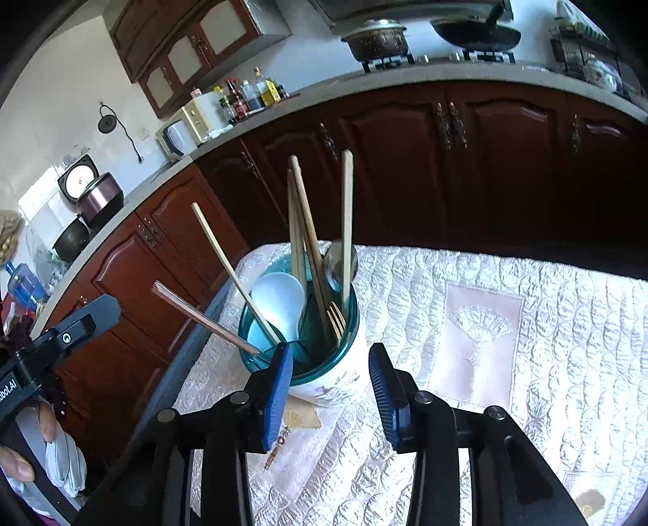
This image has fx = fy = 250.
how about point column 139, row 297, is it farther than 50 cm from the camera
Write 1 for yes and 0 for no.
1

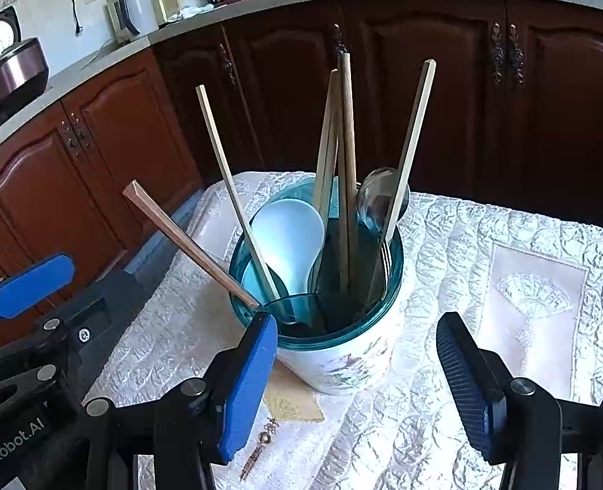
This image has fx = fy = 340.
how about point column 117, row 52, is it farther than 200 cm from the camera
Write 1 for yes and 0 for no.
0

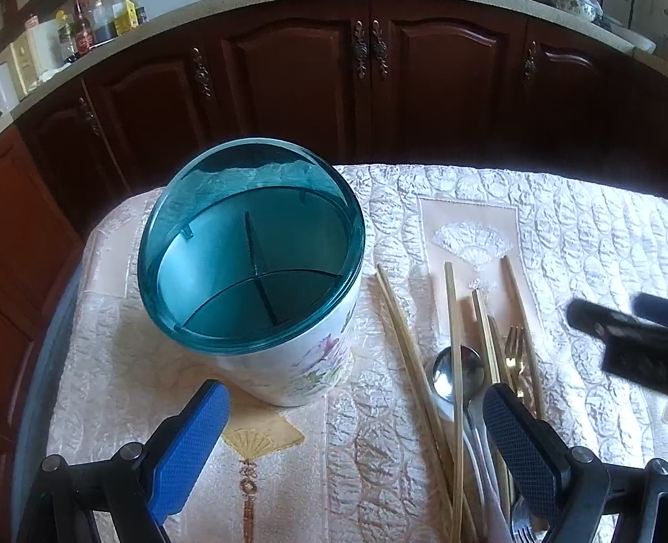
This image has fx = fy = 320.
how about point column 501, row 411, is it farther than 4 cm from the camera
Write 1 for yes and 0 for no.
1

